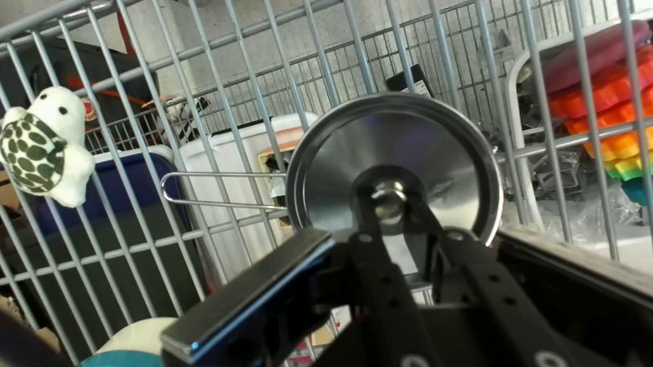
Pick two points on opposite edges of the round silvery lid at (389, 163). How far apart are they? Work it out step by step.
Physical size ≈ 9.7 cm
Opposite edges: (293, 156), (497, 172)
Size in the image = sqrt((497 - 293)^2 + (172 - 156)^2) = 205 px
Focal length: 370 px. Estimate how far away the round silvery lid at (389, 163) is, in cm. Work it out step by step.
Distance from the camera = focal length * physical size / size in the image = 370 * 9.7 / 205 = 17.5 cm
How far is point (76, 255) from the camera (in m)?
0.263
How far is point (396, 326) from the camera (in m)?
0.078
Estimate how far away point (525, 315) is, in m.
0.083
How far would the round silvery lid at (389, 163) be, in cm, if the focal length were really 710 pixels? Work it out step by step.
Distance from the camera = focal length * physical size / size in the image = 710 * 9.7 / 205 = 33.6 cm
